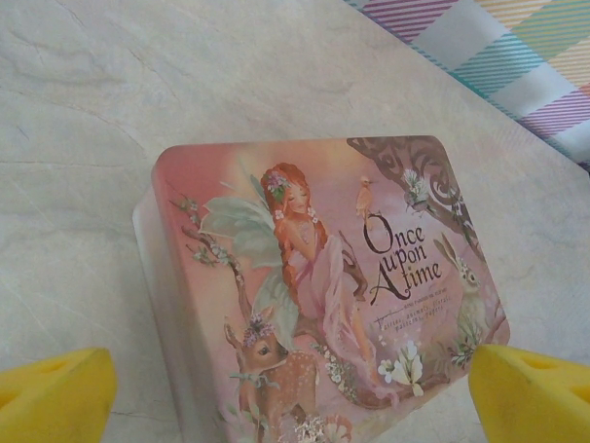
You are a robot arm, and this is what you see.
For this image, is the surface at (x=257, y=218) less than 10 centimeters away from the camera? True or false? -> false
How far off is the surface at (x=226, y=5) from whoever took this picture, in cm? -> 35.5 centimeters
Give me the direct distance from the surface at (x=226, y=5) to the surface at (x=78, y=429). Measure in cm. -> 37.1 centimeters
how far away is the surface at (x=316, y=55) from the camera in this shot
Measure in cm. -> 40.2 centimeters
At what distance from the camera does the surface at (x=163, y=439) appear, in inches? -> 9.0 inches
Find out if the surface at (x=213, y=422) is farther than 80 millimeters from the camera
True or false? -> true
